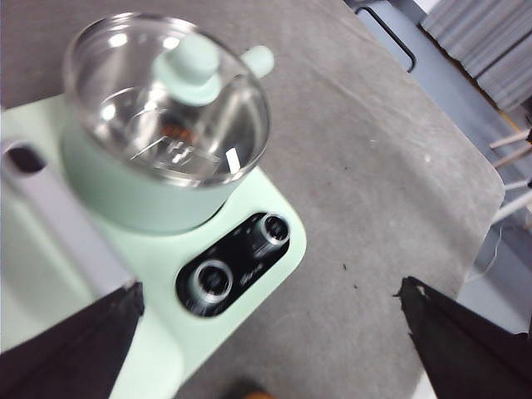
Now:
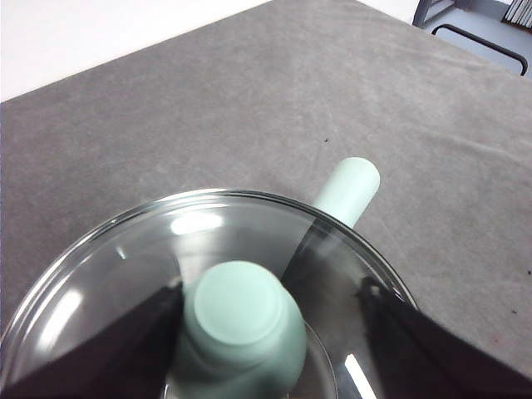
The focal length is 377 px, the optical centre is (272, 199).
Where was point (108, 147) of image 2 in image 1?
out of view
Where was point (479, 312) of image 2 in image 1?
[309, 177]
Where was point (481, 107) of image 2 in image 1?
[358, 67]
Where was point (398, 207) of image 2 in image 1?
[282, 108]
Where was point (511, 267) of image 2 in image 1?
[337, 162]
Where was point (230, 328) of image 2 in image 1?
[193, 60]
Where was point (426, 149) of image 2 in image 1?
[312, 80]
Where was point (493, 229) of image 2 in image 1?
[335, 140]
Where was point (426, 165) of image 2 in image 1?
[308, 90]
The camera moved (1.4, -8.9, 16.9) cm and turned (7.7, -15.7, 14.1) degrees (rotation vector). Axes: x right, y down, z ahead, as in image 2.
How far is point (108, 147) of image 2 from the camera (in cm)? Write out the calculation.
In image 1: out of view, so can't triangulate
Depth ≈ 39.3 cm
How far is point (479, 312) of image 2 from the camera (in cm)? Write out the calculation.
In image 1: (309, 177)
Lens distortion: small
Corrected for the turn = (309, 177) rotated by (-7.7, 15.7, -14.1) degrees = (417, 206)
Disparity in y = 206 - 312 = -106 px
Pixels from centre = 206 - 199 = 7 px
Depth = (focal length * move down - pixels from centre * move ahead) / disparity = (377 * (-8.9) - 7 * 16.9) / (-106) = (-3355.3 - 118.3) / (-106) = -3473.6 / (-106) = 32.8 cm
